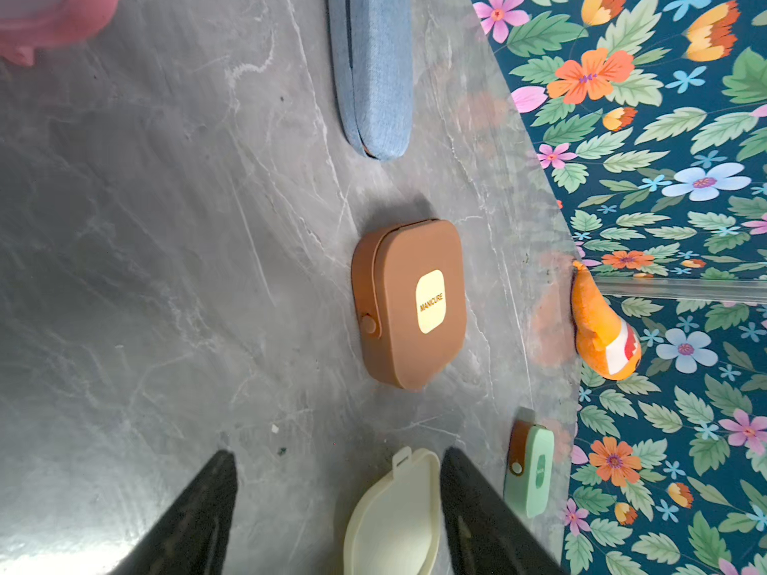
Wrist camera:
<question>To have my jaws aim straight at the blue oblong pouch at (x=369, y=7), which way in my camera view: up or down? Use a full sentence.</question>
<answer>In the wrist camera frame, the gripper points at the blue oblong pouch at (x=369, y=7) by going up.</answer>
<question>how much further forward from fingertips to the blue oblong pouch at (x=369, y=7)
A rough figure will do. Use a full sentence.</question>
<answer>The approach-axis offset between the TCP and the blue oblong pouch at (x=369, y=7) is 166 millimetres.</answer>
<question>If I wanted my jaws lined up with the blue oblong pouch at (x=369, y=7), how far would I slide sideways? A rough figure will do. Use a full sentence.</question>
<answer>The off-center distance of the blue oblong pouch at (x=369, y=7) from the gripper centerline is 14 millimetres to the right.</answer>
<question>which way to nudge the arm for the lid at (x=393, y=533), left or right
Use a full sentence.</question>
<answer>Horizontally, the lid at (x=393, y=533) is offset from the gripper to the right.</answer>
<question>How far is the brown case at (x=410, y=308) from the end of the gripper fingers? A rough figure will do. Use a full sentence.</question>
<answer>The gap between the jaw tips and the brown case at (x=410, y=308) is about 143 millimetres.</answer>
<question>Robot, how far forward along the gripper's pointing direction is the lid at (x=393, y=533) from your fingertips? A rough figure will do. Use a full sentence.</question>
<answer>Projected onto the approach axis, the distance from the fingertips to the lid at (x=393, y=533) comes to 88 millimetres.</answer>
